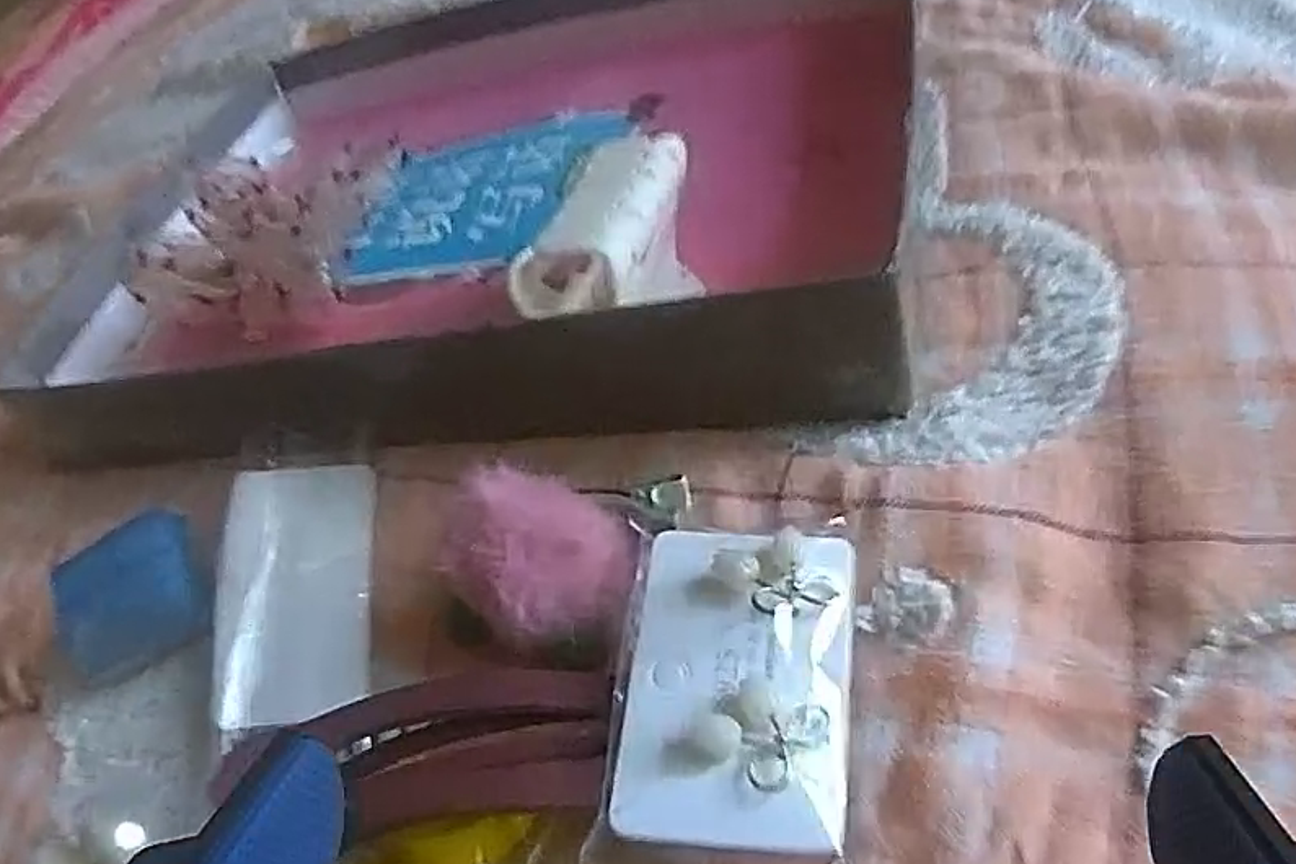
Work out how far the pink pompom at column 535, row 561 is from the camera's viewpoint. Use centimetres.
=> 19.2 cm.
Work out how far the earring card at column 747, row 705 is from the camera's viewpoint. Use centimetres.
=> 17.3 cm.
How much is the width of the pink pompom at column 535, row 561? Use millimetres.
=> 40 mm.
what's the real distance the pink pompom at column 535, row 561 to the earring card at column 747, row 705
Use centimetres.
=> 5.1 cm.
